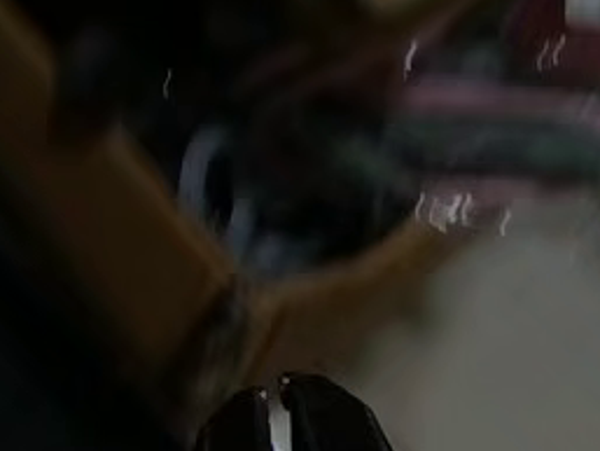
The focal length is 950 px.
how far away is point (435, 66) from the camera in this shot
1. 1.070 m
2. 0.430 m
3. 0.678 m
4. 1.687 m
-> 2
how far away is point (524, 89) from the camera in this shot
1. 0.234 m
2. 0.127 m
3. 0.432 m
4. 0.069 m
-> 3
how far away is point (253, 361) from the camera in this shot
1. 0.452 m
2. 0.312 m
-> 1
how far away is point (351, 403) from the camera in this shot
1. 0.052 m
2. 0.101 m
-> 2
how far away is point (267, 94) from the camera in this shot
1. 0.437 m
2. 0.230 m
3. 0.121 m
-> 1
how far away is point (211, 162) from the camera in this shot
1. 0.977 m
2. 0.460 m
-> 2
